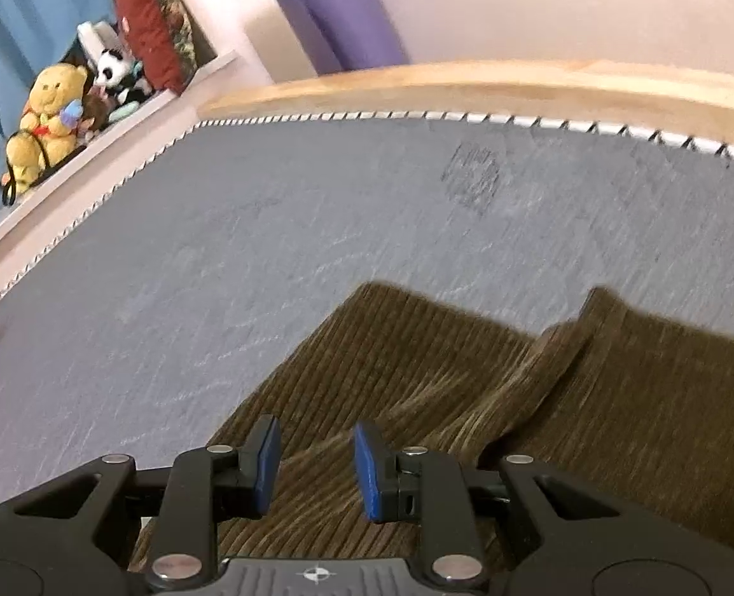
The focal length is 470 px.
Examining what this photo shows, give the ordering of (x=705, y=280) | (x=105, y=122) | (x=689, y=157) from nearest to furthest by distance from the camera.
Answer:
(x=705, y=280) → (x=689, y=157) → (x=105, y=122)

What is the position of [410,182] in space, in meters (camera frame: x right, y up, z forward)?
(0.045, 0.118, 0.478)

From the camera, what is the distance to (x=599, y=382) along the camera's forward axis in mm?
227

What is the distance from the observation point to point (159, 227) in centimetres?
71.6

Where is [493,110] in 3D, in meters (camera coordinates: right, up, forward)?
(0.145, 0.209, 0.496)

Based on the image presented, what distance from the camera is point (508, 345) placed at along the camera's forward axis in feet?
0.889

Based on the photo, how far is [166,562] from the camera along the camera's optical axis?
54 mm

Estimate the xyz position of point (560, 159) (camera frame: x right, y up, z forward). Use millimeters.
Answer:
(177, 126, 400)

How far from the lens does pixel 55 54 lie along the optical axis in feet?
4.493

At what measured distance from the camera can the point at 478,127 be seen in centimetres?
50.6

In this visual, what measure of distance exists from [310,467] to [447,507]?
0.521 ft

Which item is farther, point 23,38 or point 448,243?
point 23,38

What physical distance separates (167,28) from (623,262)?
1171 mm

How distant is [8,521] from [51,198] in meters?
1.229

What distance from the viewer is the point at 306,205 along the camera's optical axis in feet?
1.769

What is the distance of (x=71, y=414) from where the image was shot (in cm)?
43.8

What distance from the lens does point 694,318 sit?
0.760 ft

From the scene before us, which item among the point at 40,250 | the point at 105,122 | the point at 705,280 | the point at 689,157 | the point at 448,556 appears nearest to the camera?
the point at 448,556

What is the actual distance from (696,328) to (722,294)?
0.043 meters

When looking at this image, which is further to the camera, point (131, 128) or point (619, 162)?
point (131, 128)

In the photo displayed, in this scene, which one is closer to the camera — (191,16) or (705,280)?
(705,280)

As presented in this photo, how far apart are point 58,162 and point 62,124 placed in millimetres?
140

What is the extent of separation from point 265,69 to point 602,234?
3.943 ft
